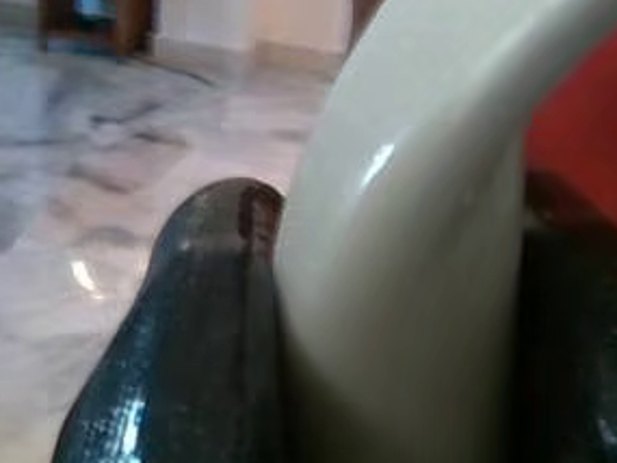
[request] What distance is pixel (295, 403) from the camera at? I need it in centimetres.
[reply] Maybe 7.0 centimetres.
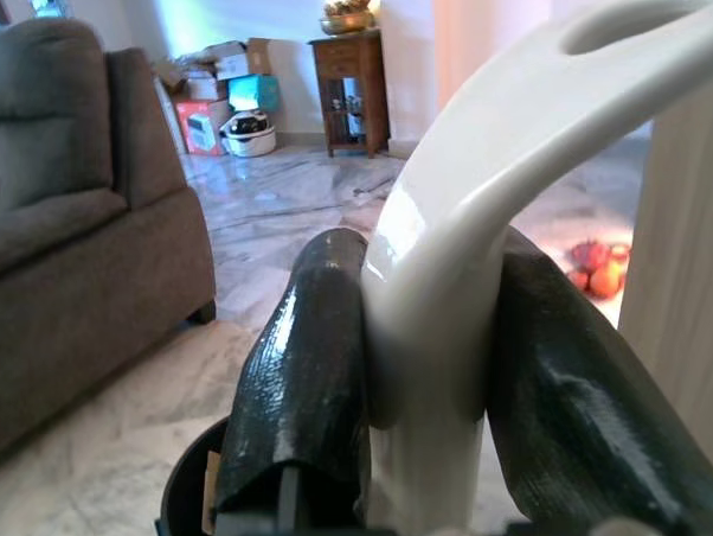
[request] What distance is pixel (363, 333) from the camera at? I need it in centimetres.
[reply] Maybe 7.0 centimetres.
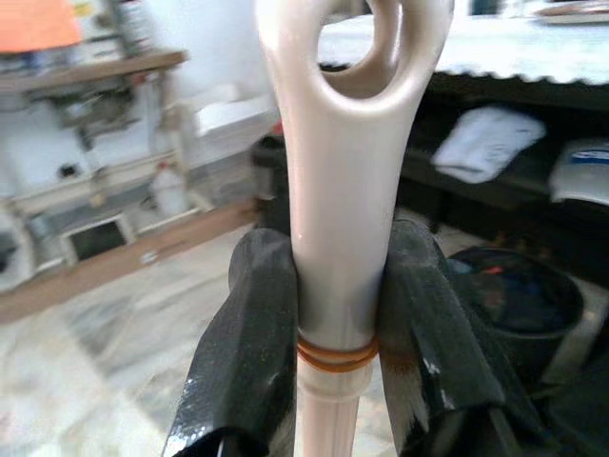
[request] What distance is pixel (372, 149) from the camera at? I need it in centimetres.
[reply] Maybe 6.6 centimetres.
